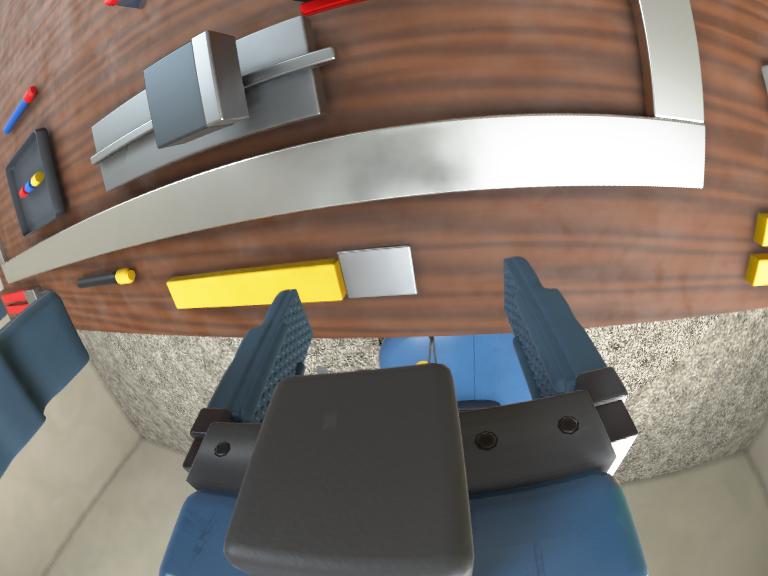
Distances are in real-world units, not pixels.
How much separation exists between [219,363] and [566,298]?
168.8 cm

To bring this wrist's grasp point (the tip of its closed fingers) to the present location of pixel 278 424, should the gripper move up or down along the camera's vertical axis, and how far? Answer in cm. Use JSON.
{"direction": "down", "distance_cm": 1.6}

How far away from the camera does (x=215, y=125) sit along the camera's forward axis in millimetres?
171

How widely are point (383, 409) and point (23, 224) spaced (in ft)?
2.234

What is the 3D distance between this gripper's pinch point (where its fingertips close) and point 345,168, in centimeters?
11.7

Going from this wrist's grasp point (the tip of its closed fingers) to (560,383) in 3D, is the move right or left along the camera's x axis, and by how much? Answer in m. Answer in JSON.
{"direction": "right", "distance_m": 0.040}

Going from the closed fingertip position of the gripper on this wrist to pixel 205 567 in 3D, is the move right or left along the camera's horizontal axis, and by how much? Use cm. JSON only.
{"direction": "left", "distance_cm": 4.2}

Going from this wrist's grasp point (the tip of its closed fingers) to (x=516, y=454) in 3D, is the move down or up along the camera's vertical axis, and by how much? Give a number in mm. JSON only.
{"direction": "down", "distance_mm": 27}

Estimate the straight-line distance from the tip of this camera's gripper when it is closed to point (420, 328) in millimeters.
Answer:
139

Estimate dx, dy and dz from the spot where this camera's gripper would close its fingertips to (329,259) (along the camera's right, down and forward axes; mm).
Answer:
(-52, -28, 117)

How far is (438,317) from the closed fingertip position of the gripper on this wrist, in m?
0.132

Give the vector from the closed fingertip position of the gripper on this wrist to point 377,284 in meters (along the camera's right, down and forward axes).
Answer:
(-0.014, -0.008, 0.118)

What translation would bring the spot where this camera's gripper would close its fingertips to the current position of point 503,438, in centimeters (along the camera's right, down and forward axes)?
(1.6, 2.5, -9.6)

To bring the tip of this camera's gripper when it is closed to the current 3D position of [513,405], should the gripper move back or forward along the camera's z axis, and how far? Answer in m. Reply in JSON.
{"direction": "back", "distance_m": 0.090}

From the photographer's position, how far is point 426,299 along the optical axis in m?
0.278

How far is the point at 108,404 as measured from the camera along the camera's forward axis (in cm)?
213.3

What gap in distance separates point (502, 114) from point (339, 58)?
119 mm

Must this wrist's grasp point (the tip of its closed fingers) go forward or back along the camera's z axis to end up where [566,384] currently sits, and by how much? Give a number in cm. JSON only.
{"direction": "back", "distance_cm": 7.7}

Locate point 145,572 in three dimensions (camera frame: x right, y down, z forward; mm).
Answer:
(-1533, 1828, 1267)

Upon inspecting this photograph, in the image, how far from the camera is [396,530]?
0.105 ft
